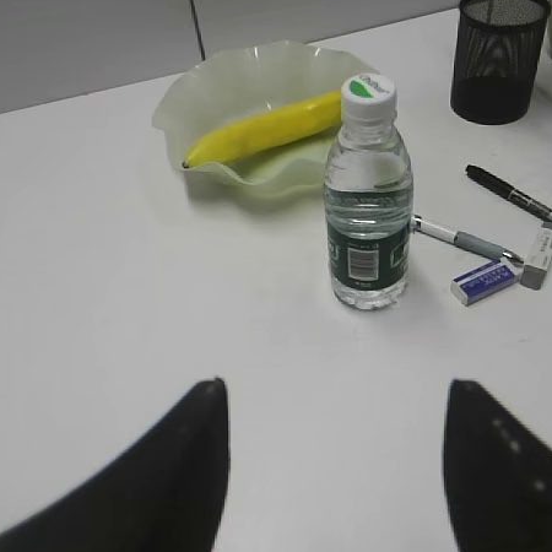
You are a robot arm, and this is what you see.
Which direction should the eraser at x=472, y=286 be nudged, left or right, to bring it sideways toward the bottle at x=368, y=182 in the picture?
left
In a horizontally mirrored copy of this shot, the eraser at x=472, y=286 sits on which side of the bottle at x=368, y=182, left or right?
left
The grey pen at x=464, y=241 gets reached by a sideways scan starting at the image centre if the scan goes which way, left or right?
right
Which half, bottom or top, does the grey pen at x=464, y=241 occupy after the frame is given a three-quarter turn anticlockwise?
bottom
